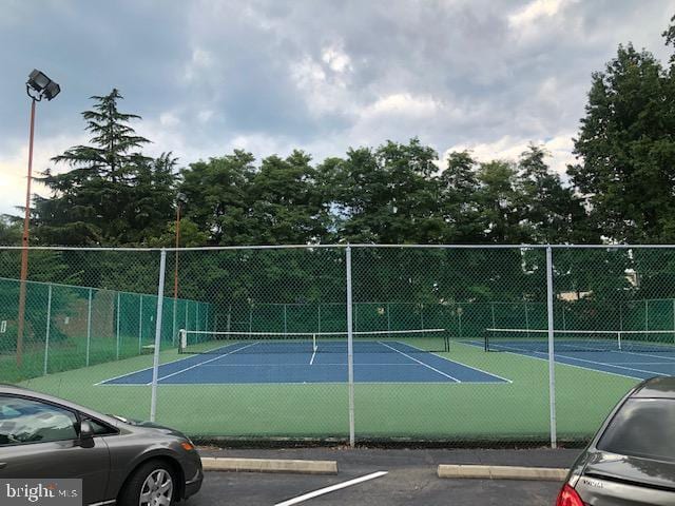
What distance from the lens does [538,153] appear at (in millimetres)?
52219

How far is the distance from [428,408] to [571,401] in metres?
3.27

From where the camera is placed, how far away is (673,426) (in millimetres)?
3746

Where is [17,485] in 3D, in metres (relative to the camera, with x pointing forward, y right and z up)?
(4.19, -2.37, -1.72)

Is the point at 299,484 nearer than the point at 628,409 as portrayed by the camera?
No

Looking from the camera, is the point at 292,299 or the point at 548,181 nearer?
the point at 292,299

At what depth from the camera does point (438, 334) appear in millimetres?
22766

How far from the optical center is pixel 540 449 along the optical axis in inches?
305

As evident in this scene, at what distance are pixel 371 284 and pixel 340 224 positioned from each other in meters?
30.1

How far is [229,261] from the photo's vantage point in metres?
11.2

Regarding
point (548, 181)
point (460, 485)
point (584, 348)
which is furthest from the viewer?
point (548, 181)

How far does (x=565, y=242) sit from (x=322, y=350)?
96.2 ft

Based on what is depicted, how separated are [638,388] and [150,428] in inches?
166

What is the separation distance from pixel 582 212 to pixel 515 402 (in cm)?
4257

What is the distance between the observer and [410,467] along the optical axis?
23.1 feet

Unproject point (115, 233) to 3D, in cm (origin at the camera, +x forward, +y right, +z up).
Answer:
(4659, -1829, 161)

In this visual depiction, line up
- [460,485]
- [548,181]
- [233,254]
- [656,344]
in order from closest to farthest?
[460,485] → [233,254] → [656,344] → [548,181]

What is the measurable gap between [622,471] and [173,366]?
17.4 m

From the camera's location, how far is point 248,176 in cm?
5072

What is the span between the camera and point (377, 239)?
150 ft

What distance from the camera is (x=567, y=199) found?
49844 mm

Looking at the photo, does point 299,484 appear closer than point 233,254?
Yes

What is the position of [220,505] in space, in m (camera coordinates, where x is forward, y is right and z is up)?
(5.64, -1.16, -2.52)
